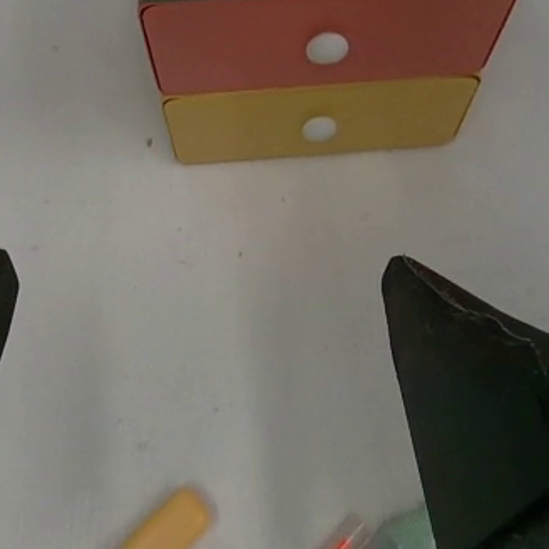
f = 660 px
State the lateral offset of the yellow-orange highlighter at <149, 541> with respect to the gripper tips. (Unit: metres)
left 0.031 metres
